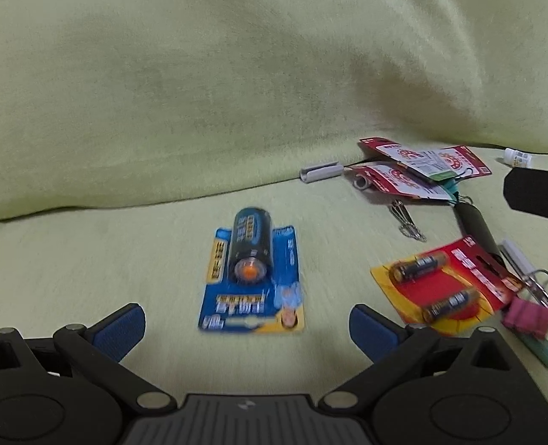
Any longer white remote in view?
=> no
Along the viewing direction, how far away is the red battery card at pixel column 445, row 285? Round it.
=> 22 centimetres
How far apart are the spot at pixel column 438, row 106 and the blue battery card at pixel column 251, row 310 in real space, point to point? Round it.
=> 36 centimetres
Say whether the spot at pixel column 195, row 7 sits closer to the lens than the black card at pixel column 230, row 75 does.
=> There isn't a black card in this view.
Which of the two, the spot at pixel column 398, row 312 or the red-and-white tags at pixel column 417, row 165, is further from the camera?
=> the red-and-white tags at pixel column 417, row 165
